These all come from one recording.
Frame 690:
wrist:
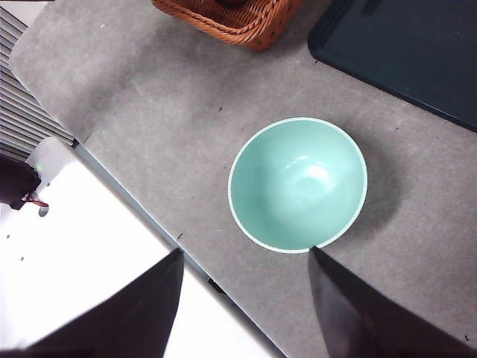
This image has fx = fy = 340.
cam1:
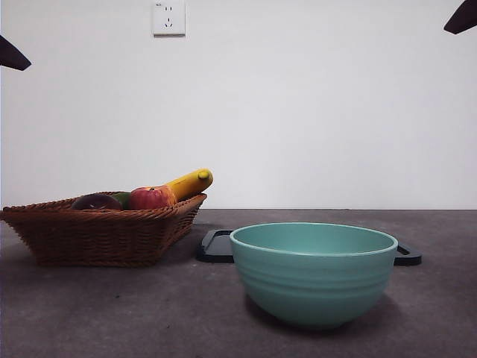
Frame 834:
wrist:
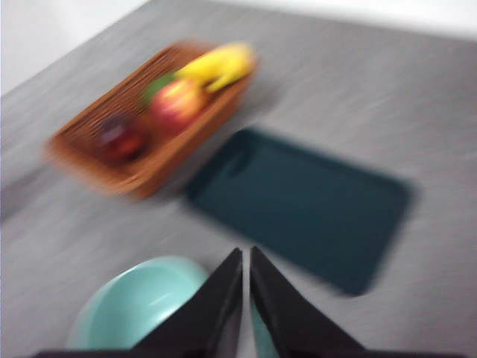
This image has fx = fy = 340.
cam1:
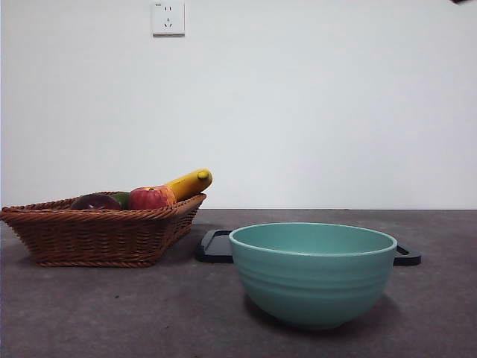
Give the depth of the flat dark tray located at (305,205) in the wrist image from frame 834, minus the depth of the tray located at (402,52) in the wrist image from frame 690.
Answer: 8.2 cm.
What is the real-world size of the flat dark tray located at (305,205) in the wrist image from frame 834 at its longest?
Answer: Around 26.3 cm.
